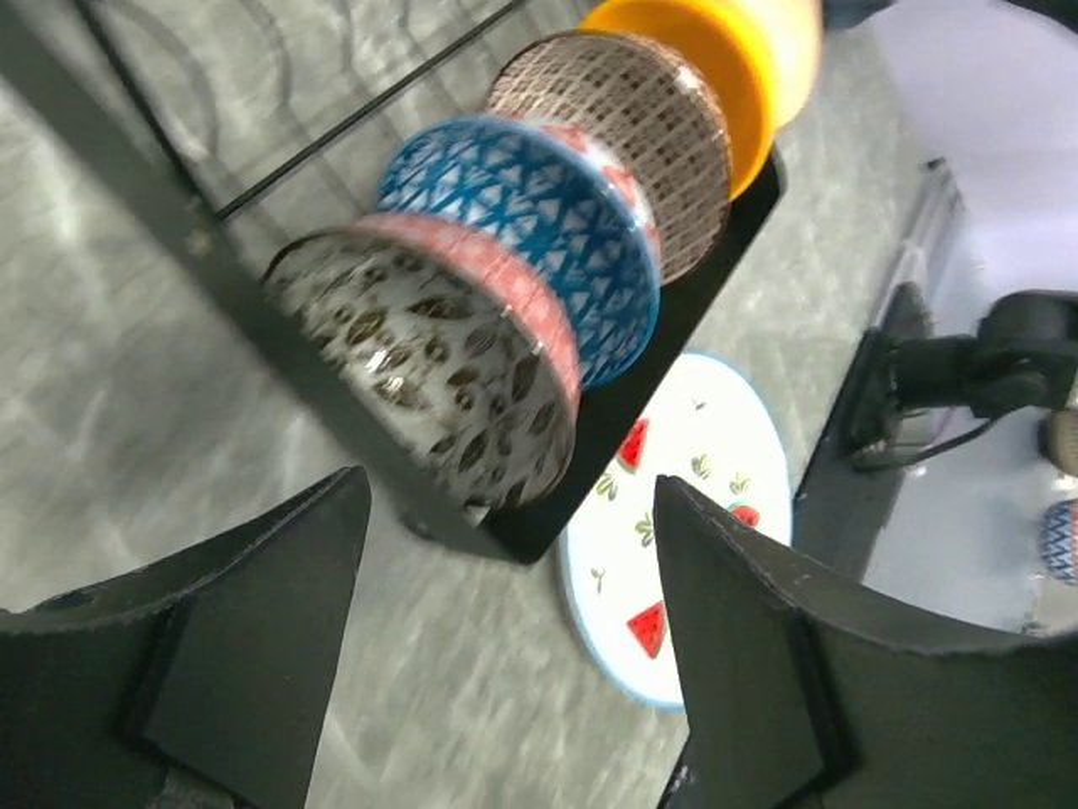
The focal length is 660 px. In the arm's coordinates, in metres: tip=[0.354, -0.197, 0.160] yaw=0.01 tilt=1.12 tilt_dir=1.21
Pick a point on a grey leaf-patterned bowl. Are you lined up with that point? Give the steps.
Grey leaf-patterned bowl: pixel (432, 353)
Going straight down, the gripper lands at: (302, 483)
Gap right in the picture ≈ 0.035 m
Gap up in the picture ≈ 0.052 m
Picture right, in the arm's axes = (cos(yaw), sin(yaw)) = (cos(0.01), sin(0.01)) = (1.000, 0.010)
Picture up, in the arm's axes = (-sin(yaw), cos(yaw)) = (-0.010, 1.000)
Move = gap right × picture right + gap up × picture up = 0.035 × (1.000, 0.010) + 0.052 × (-0.010, 1.000) = (0.034, 0.052) m
New position = tip + move = (0.354, -0.197) + (0.034, 0.052) = (0.388, -0.145) m
Length of the move = √(0.034² + 0.052²) = 0.062 m
Lined up (within 0.02 m)? 0.062 ≥ 0.02, so no
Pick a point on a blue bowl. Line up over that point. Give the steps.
Blue bowl: pixel (492, 176)
Going straight down, the gripper lands at: (302, 483)
Gap right in the picture ≈ 0.056 m
Gap up in the picture ≈ 0.128 m
Picture right, in the arm's axes = (cos(yaw), sin(yaw)) = (cos(0.01), sin(0.01)) = (1.000, 0.010)
Picture up, in the arm's axes = (-sin(yaw), cos(yaw)) = (-0.010, 1.000)
Move = gap right × picture right + gap up × picture up = 0.056 × (1.000, 0.010) + 0.128 × (-0.010, 1.000) = (0.055, 0.129) m
New position = tip + move = (0.354, -0.197) + (0.055, 0.129) = (0.409, -0.068) m
Length of the move = √(0.055² + 0.129²) = 0.140 m
Lined up before the move (within 0.02 m)? 0.140 ≥ 0.02, so no
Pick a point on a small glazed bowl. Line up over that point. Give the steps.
Small glazed bowl: pixel (619, 88)
Going straight down, the gripper lands at: (302, 483)
Gap right in the picture ≈ 0.080 m
Gap up in the picture ≈ 0.151 m
Picture right, in the arm's axes = (cos(yaw), sin(yaw)) = (cos(0.01), sin(0.01)) = (1.000, 0.010)
Picture up, in the arm's axes = (-sin(yaw), cos(yaw)) = (-0.010, 1.000)
Move = gap right × picture right + gap up × picture up = 0.080 × (1.000, 0.010) + 0.151 × (-0.010, 1.000) = (0.078, 0.152) m
New position = tip + move = (0.354, -0.197) + (0.078, 0.152) = (0.432, -0.045) m
Length of the move = √(0.078² + 0.152²) = 0.171 m
Lined up before the move (within 0.02 m)? 0.171 ≥ 0.02, so no
